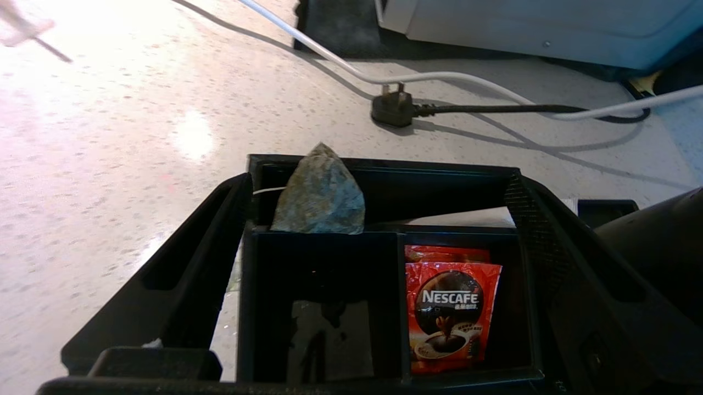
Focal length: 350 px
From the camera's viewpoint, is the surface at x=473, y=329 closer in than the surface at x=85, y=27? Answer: yes
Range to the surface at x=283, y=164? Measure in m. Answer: 0.179
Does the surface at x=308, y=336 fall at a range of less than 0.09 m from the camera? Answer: no
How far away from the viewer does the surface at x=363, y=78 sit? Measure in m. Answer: 0.333
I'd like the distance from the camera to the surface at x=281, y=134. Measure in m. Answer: 0.303
